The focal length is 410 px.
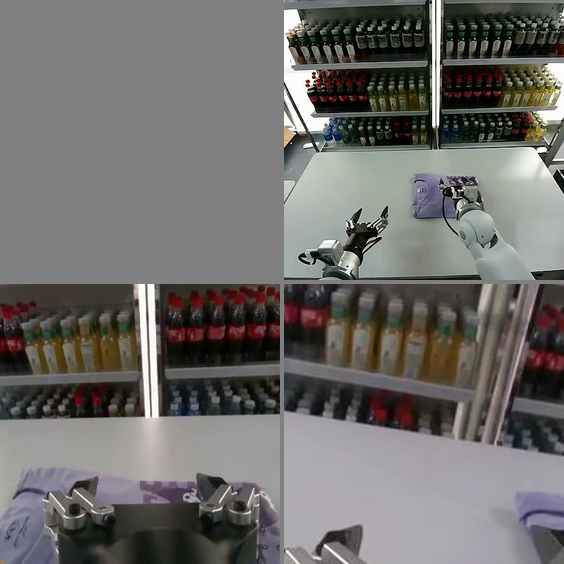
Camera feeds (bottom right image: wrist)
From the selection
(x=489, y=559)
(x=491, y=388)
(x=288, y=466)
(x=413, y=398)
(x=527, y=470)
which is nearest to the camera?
(x=489, y=559)

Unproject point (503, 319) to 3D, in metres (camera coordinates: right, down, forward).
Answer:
(0.215, -0.281, 1.105)

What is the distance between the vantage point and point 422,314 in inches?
43.61

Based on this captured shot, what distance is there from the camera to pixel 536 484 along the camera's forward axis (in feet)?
1.835

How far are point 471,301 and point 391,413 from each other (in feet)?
1.667

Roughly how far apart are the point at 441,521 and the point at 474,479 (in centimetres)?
11.1

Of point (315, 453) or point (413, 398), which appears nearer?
point (315, 453)

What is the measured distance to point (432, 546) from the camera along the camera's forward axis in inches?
15.78

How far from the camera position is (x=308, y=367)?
1.110m

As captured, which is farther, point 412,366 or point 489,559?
point 412,366

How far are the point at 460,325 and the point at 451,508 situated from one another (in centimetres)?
78.7

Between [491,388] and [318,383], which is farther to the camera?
[318,383]

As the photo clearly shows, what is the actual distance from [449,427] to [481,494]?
76.8cm

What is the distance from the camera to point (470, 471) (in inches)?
21.78

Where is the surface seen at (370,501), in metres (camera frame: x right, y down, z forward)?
(-0.060, 0.086, 0.451)

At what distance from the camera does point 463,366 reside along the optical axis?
114.4 centimetres

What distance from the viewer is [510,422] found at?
142.1 centimetres

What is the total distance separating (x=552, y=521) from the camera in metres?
0.434

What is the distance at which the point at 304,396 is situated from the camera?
1274 mm

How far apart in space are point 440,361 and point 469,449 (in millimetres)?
577

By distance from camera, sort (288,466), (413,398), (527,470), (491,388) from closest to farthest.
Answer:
(288,466), (527,470), (491,388), (413,398)

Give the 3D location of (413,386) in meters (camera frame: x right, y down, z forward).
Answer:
(-0.029, -0.104, 1.138)

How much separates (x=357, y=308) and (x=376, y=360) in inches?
6.01
